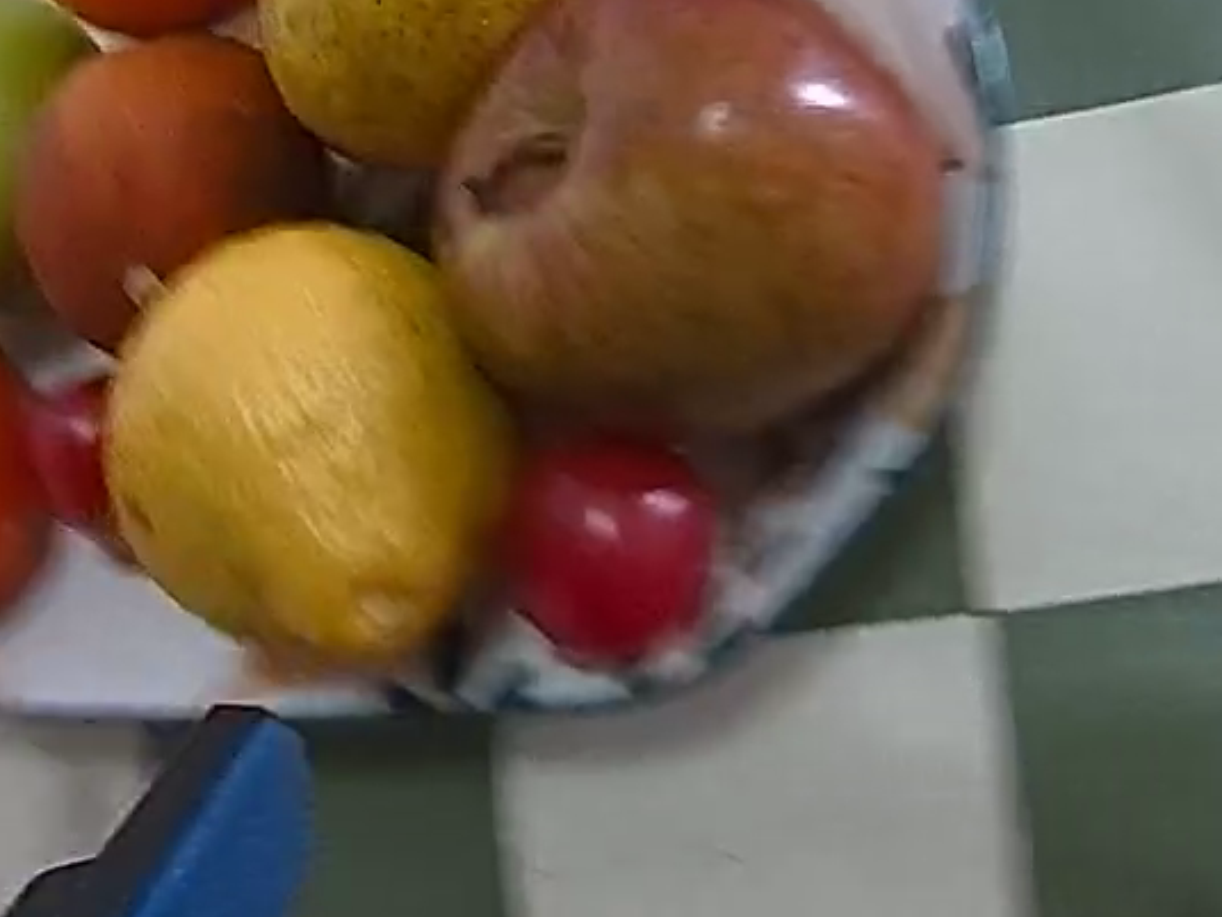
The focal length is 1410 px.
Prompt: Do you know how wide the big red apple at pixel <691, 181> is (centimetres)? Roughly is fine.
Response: 6 cm

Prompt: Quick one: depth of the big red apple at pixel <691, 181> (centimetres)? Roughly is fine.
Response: 15 cm

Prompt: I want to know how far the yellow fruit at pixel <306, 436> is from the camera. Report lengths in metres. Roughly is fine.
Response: 0.15 m

